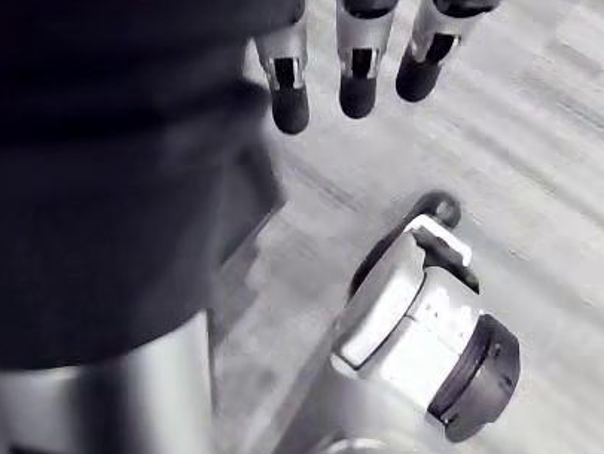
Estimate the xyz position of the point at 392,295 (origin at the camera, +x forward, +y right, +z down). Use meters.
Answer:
(0.282, 0.055, 0.042)

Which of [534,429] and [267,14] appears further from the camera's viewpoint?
[534,429]

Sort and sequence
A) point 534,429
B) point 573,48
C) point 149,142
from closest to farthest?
point 149,142, point 534,429, point 573,48

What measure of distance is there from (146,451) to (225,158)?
4.3cm

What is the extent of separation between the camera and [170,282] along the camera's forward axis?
5.8 cm

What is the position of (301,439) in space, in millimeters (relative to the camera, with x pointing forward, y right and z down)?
(236, -1, 108)

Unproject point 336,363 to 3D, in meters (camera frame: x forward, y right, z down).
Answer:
(0.280, 0.021, 0.083)

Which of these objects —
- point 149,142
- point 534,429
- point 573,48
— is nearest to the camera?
point 149,142

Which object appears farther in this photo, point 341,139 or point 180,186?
point 341,139

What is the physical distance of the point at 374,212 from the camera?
2.190ft

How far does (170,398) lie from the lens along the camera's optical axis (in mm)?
65

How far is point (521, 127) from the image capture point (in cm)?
67.4

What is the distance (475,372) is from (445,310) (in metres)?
0.040

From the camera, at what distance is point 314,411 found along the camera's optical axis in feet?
0.837

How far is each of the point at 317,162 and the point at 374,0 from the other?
56.5cm

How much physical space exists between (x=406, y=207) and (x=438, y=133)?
0.127 m

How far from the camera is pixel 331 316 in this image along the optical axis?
0.645m

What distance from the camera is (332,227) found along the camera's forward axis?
2.196 ft

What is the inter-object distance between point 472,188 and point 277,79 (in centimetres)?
58.0

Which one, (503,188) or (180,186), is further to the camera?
(503,188)

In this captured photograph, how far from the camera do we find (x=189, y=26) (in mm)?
56

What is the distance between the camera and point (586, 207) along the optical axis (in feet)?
2.107

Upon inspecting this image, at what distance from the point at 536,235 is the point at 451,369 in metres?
0.441
